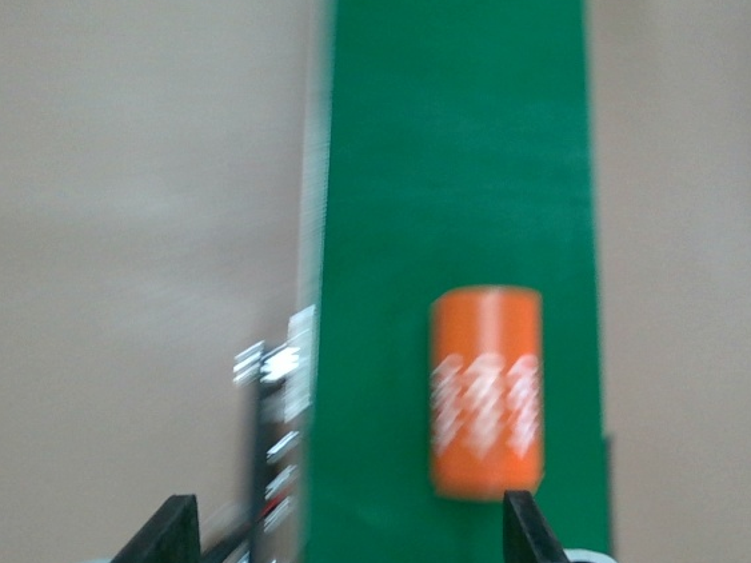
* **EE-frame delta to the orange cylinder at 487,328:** 0.054m to the right, 0.048m up and 0.066m forward
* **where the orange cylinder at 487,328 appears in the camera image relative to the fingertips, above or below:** above
